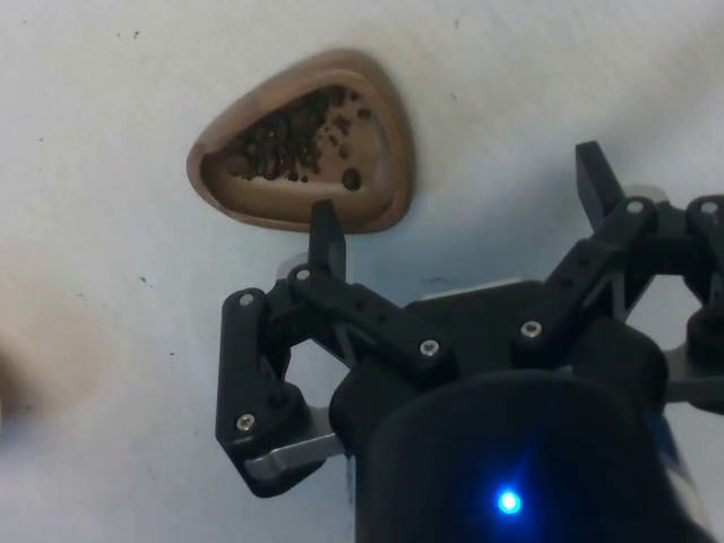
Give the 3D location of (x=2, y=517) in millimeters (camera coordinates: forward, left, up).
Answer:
(476, 248, -161)

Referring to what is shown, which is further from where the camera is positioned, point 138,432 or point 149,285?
point 138,432

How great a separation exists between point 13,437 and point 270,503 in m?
0.164

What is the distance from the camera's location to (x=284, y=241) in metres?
0.332

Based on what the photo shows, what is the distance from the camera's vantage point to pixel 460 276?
33.8 cm

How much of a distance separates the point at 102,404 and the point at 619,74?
32.4 cm

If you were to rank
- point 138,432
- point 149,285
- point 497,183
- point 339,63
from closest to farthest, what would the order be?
point 339,63, point 497,183, point 149,285, point 138,432

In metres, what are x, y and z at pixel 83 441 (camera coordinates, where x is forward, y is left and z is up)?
(0.425, 0.172, -0.097)

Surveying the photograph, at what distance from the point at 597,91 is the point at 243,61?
0.144 metres

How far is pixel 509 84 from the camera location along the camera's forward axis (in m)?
0.282

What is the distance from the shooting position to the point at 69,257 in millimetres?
345

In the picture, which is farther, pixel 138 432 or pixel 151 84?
pixel 138 432

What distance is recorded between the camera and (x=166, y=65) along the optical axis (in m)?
0.286

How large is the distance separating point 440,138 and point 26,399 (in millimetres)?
287

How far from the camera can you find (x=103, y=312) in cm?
36.5

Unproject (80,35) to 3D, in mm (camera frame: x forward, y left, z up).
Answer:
(281, 114, 100)

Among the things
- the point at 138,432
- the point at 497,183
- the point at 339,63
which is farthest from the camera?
the point at 138,432

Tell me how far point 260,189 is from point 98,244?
0.091 metres

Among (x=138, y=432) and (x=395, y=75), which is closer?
(x=395, y=75)

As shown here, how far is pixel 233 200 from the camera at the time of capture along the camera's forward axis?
310mm

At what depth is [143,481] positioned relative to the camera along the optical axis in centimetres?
44.3

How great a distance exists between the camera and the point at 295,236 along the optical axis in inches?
12.99
